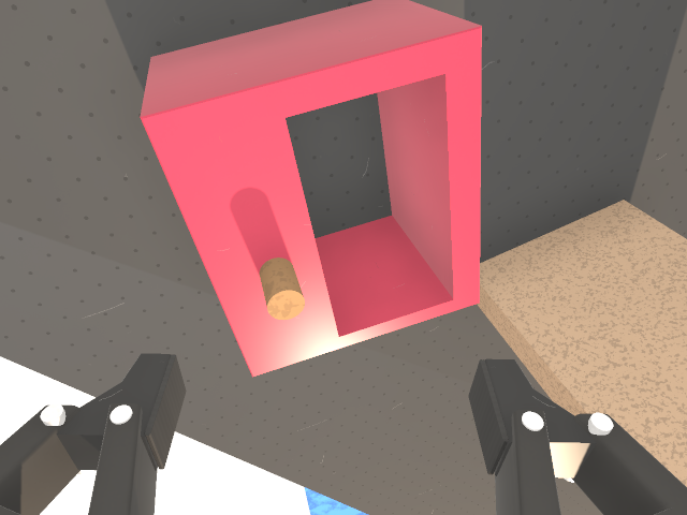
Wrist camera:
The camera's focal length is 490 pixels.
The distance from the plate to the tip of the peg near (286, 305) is 19mm.
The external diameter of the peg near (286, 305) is 13mm.
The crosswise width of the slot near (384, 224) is 52mm.
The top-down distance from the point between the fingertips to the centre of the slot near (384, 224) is 37mm.
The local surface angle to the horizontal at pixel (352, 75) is 0 deg.
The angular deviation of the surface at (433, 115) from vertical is 0 deg.
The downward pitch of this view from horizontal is 52 deg.
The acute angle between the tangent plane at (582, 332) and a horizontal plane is 90 deg.
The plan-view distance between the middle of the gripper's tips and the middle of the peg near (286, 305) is 9mm.
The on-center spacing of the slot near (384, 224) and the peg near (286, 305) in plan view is 43mm.
